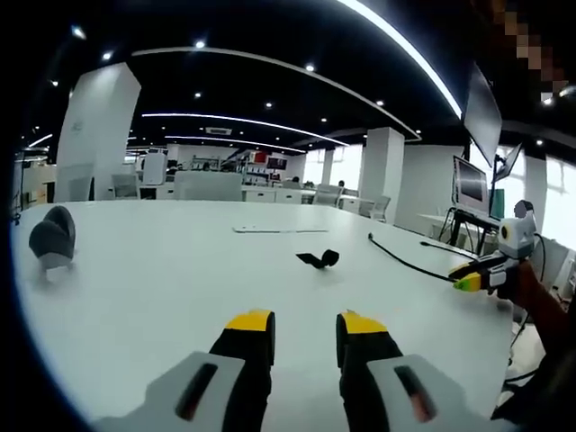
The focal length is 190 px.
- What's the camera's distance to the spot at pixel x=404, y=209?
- 4.932 metres
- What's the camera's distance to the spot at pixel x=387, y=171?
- 3.982 metres
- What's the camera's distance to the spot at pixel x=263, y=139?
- 5.978 metres
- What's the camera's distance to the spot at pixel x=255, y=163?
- 5.454 metres
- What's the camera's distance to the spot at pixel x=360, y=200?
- 3.464 metres
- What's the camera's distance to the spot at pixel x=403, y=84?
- 2.112 metres
